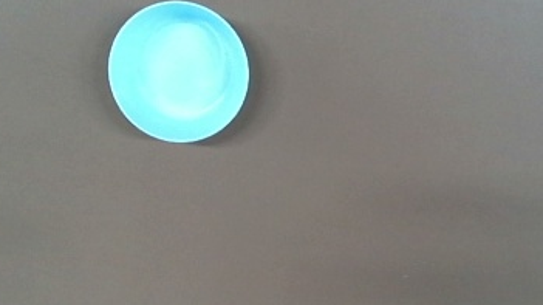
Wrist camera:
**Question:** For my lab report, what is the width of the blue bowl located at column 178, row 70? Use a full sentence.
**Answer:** The real width of the blue bowl located at column 178, row 70 is roughly 12.0 cm.

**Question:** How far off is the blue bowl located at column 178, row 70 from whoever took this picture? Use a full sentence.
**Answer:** The distance between the lens and the blue bowl located at column 178, row 70 is 55.1 cm.

